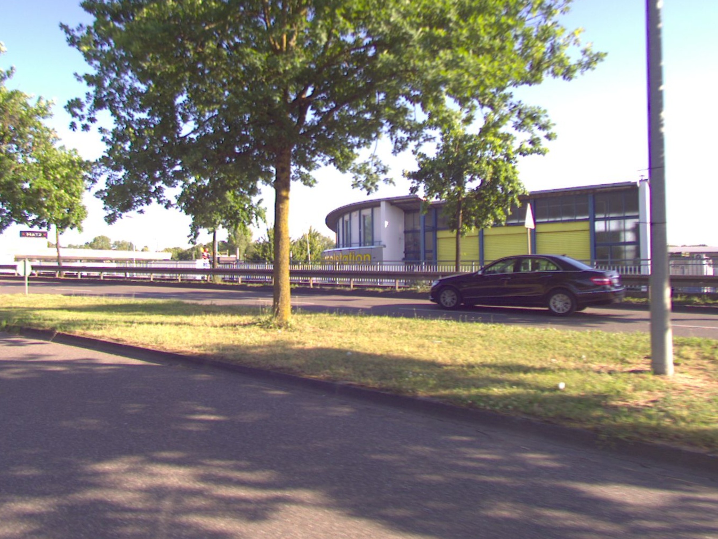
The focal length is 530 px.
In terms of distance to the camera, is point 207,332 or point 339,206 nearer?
point 207,332

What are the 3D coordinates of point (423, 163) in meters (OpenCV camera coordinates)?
(2.18, -3.51, 18.25)

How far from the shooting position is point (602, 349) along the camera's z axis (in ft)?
24.7

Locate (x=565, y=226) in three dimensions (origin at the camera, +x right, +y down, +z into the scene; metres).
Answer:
(11.55, -2.37, 30.82)

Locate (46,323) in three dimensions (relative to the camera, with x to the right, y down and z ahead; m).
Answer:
(-6.03, 1.01, 9.87)

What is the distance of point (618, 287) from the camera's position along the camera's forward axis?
1257cm

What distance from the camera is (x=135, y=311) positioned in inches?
499

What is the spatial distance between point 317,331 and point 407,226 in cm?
2816

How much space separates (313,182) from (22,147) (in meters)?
11.0

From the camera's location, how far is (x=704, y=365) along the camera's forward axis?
6791 mm

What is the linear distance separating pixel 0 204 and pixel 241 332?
10.7 m

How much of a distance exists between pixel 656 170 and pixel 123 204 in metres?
8.71

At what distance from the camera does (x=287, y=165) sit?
9.74m

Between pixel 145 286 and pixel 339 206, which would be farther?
pixel 339 206

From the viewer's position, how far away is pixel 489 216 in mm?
19006

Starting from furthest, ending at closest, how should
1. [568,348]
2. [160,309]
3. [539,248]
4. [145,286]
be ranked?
[539,248] → [145,286] → [160,309] → [568,348]

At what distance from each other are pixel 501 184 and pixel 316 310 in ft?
30.9

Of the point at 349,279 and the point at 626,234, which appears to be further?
the point at 626,234

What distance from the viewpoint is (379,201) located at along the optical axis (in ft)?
113

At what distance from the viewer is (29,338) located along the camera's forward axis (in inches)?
366

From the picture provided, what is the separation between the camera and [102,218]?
1063cm

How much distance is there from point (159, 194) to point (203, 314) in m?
3.37

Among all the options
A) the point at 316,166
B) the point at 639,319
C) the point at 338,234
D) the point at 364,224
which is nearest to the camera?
the point at 316,166
